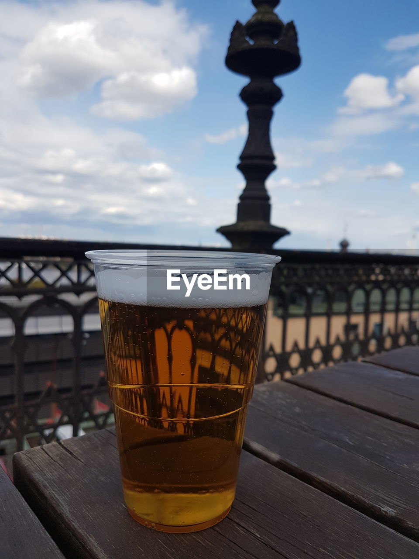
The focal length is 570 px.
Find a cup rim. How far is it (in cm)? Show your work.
Pixel: (181, 259)
Edge pixels: (86, 255), (279, 260)
Span in pixels = sqrt((279 - 86)^2 + (260 - 255)^2) = 193 px
Actual span ≈ 9.6 cm
Depth = focal length * actual span / span in pixels = 570 * 9.6 / 193 = 28.4 cm
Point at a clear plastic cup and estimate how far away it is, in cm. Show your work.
Pixel: (180, 375)
Edge pixels: (177, 532), (182, 253)
Span in pixels = sqrt((182 - 177)^2 + (532 - 253)^2) = 279 px
Actual span ≈ 13.7 cm
Depth = focal length * actual span / span in pixels = 570 * 13.7 / 279 = 28.0 cm
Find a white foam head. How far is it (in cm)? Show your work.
Pixel: (163, 297)
Edge pixels: (97, 285), (267, 291)
Span in pixels = sqrt((267 - 97)^2 + (291 - 285)^2) = 170 px
Actual span ≈ 8.2 cm
Depth = focal length * actual span / span in pixels = 570 * 8.2 / 170 = 27.5 cm
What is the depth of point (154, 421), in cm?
27.7
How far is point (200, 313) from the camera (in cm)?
27.0
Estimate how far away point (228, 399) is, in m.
0.283
